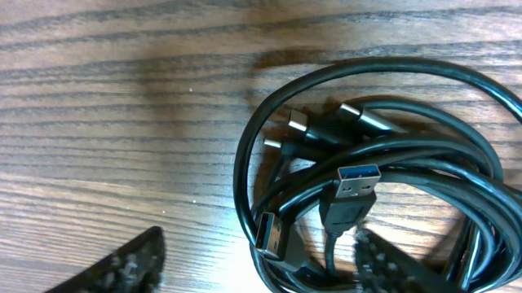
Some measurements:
- Are you pointing at the plug @ x=348, y=198 closely enough that the miss is under 1 cm?
[1] Yes
[2] No
- [2] No
